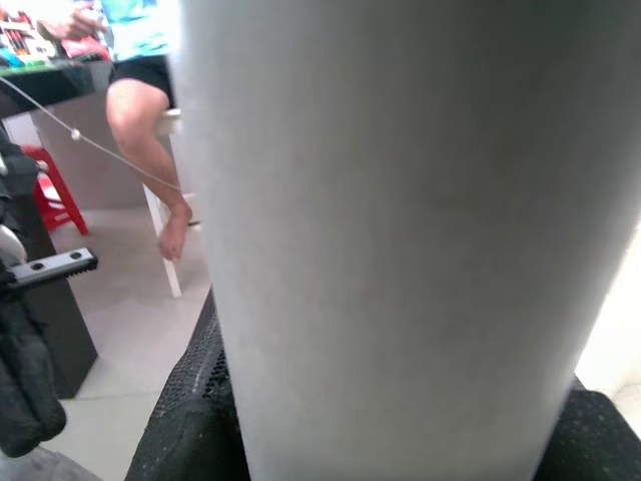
camera to the spot at pixel (x=450, y=251) distance pls
=> Approx. 1.7 inches.
am i right that the spot at pixel (x=246, y=463) is further from camera than the spot at pixel (x=512, y=23)
True or false?
=> True.
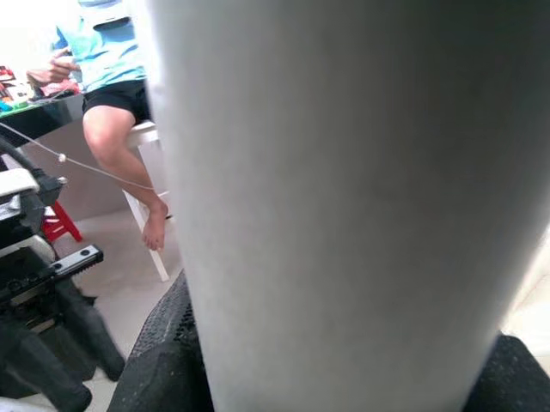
camera to the leg near (x=344, y=197) distance pls
=> Approx. 1.6 inches.
am i right that the spot at pixel (x=155, y=351) is further from camera than the spot at pixel (x=424, y=131)
True or false?
=> True.
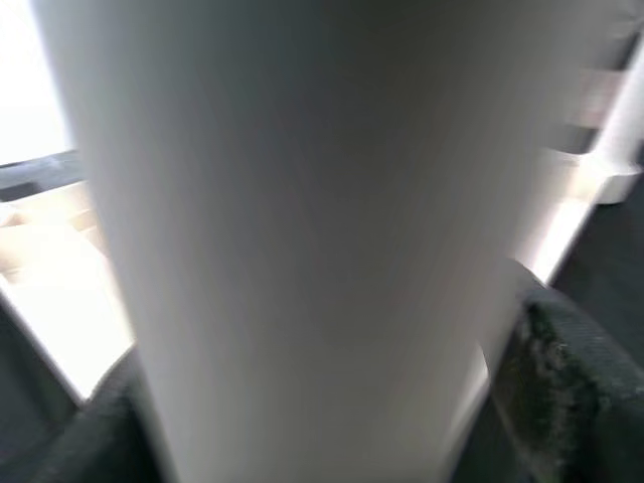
camera to the leg near (x=302, y=231) distance pls
=> Approx. 1.9 inches.
am i right that the spot at pixel (x=86, y=320) is further from camera than the spot at pixel (x=318, y=62)
True or false?
=> True.
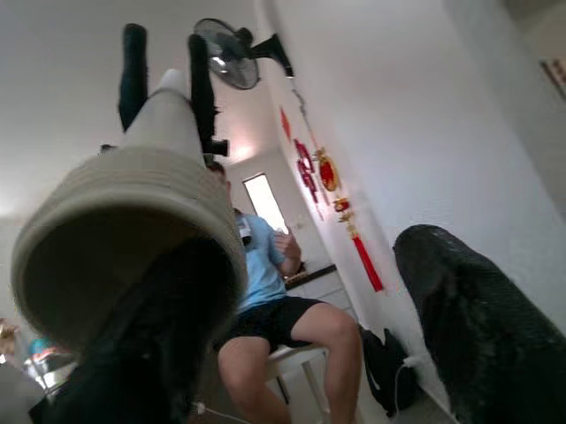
camera to the spot at pixel (x=439, y=337) distance pls
=> Approx. 2.9 inches.
